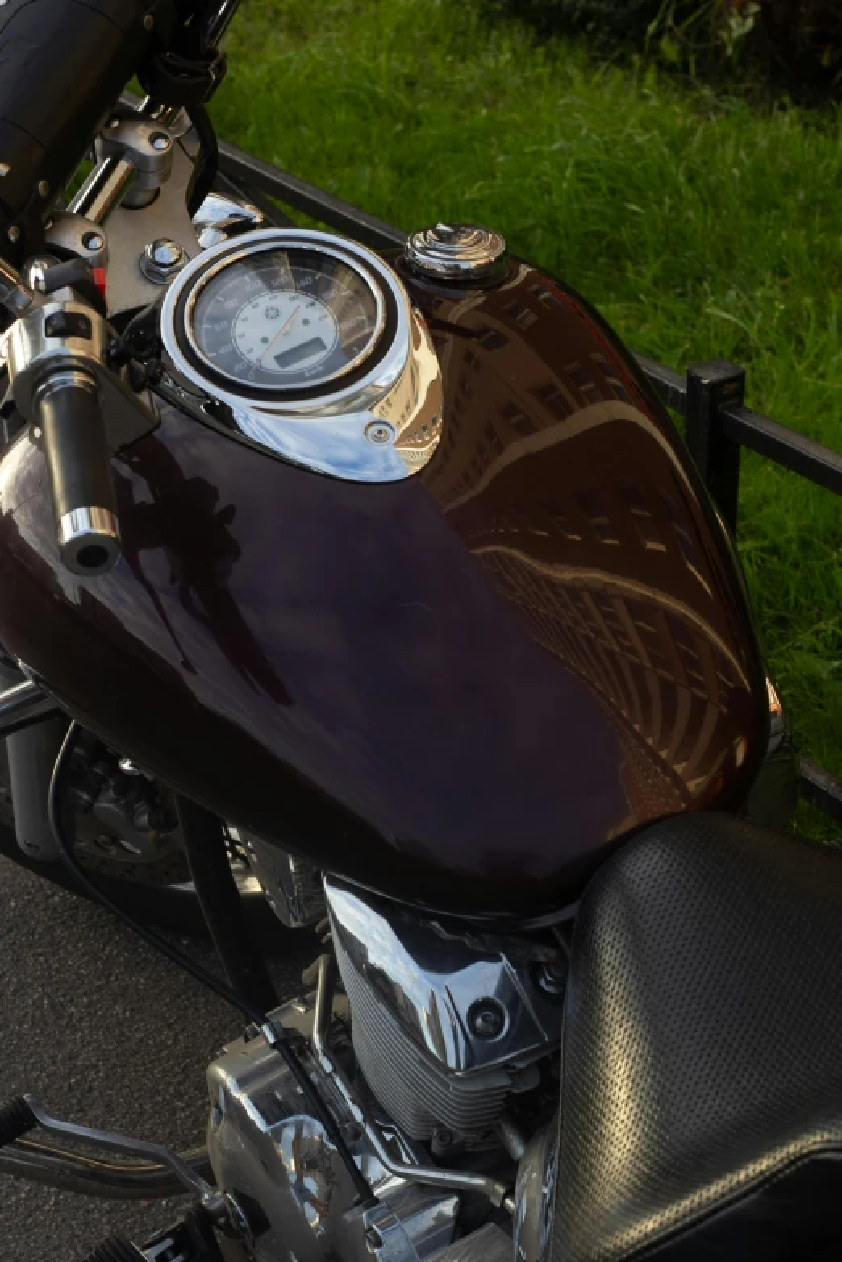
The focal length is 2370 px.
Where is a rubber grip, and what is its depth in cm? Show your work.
Pixel: (79, 471)
Endpoints: (65, 373), (94, 572)
Size in pixels = sqrt((94 - 65)^2 + (572 - 373)^2) = 201 px
True size: about 10.6 cm
Depth = focal length * true size / size in pixels = 2370 * 10.6 / 201 = 125.0 cm
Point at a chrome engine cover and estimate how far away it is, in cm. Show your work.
Pixel: (437, 1019)
Endpoints: (325, 884), (505, 1100)
Size in pixels = sqrt((505 - 325)^2 + (1100 - 884)^2) = 281 px
True size: about 16.6 cm
Depth = focal length * true size / size in pixels = 2370 * 16.6 / 281 = 140.0 cm
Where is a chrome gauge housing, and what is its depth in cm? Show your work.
Pixel: (307, 352)
Endpoints: (181, 274), (439, 435)
Size in pixels = sqrt((439 - 181)^2 + (435 - 274)^2) = 304 px
True size: about 18.4 cm
Depth = focal length * true size / size in pixels = 2370 * 18.4 / 304 = 143.4 cm
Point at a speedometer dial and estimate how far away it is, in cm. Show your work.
Pixel: (286, 318)
Endpoints: (187, 323), (384, 315)
Size in pixels = sqrt((384 - 187)^2 + (323 - 315)^2) = 197 px
True size: about 12.0 cm
Depth = focal length * true size / size in pixels = 2370 * 12.0 / 197 = 144.4 cm
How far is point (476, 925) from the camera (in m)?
1.39
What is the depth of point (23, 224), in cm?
146.5
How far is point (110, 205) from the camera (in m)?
1.54
